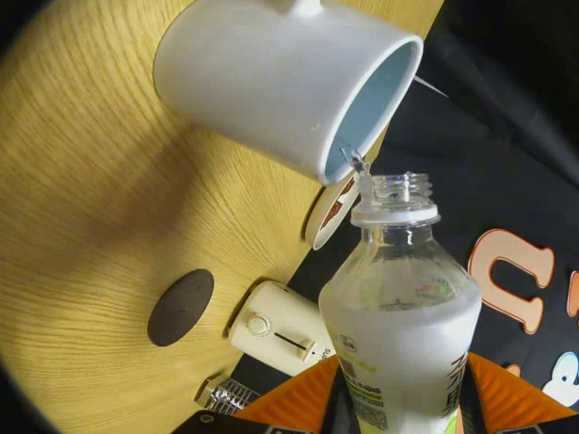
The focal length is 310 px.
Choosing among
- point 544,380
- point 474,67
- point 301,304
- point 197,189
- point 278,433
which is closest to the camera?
point 278,433

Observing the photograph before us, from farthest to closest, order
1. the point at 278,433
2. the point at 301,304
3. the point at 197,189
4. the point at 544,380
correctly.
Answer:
1. the point at 544,380
2. the point at 301,304
3. the point at 197,189
4. the point at 278,433

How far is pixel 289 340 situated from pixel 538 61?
3.089 ft

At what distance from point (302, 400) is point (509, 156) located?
3.397 ft

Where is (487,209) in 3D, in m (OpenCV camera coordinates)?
(0.543, -0.028, 0.732)

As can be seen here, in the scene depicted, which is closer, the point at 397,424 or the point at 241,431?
the point at 241,431

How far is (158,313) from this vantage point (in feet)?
0.755

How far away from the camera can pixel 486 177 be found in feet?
2.531

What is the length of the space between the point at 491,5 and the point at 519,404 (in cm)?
93.1

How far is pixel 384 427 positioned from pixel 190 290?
0.213 m

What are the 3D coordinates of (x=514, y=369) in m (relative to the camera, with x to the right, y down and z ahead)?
(0.536, 0.469, 0.546)

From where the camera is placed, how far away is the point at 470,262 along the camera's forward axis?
67.3 cm

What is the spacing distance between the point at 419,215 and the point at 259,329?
34.2 centimetres

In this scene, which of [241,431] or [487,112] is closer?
[241,431]

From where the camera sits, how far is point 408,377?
81 mm

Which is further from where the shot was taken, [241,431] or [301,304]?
[301,304]

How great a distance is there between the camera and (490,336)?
0.587 meters

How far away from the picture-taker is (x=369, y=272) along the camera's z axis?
9.1 cm

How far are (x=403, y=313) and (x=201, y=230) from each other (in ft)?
0.637

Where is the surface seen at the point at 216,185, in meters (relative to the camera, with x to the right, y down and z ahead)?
(-0.057, -0.026, 0.229)

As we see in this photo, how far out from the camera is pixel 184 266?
24.4 cm

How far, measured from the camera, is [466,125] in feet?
2.782

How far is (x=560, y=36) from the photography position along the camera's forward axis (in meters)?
0.418
